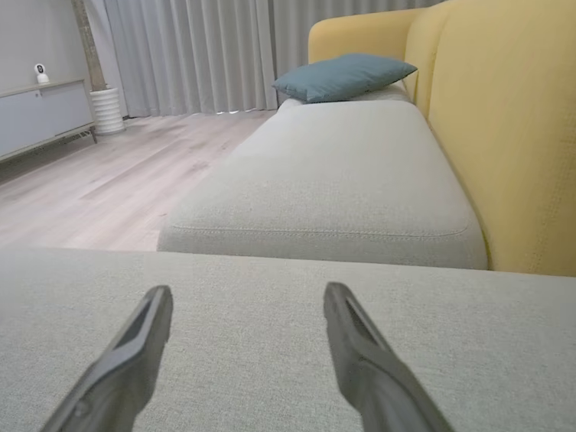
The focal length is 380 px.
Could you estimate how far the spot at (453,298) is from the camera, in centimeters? 37 cm
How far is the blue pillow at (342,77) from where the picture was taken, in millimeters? 1647 mm
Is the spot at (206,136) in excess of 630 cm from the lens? nope
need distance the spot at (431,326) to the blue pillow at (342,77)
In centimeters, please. 147 cm
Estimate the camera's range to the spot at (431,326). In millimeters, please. 328 mm
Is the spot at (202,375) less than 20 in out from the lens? yep
